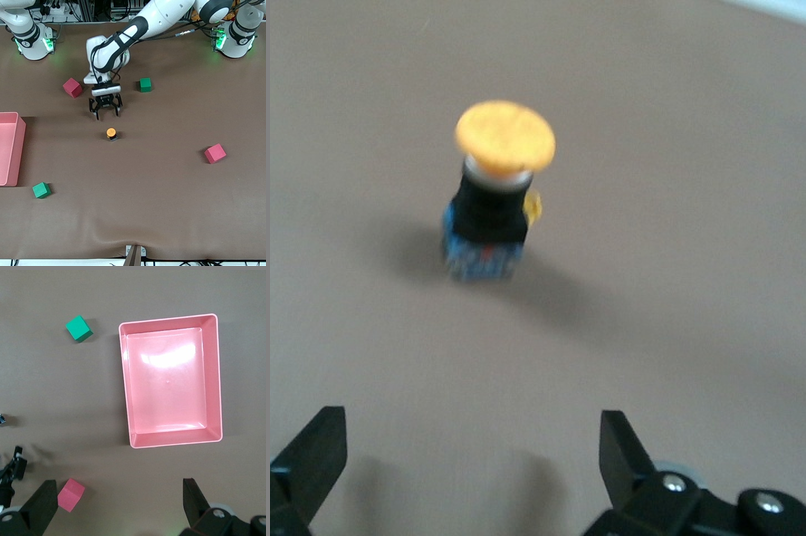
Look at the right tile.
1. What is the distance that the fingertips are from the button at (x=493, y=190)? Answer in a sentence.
The separation between the fingertips and the button at (x=493, y=190) measures 3.8 inches.
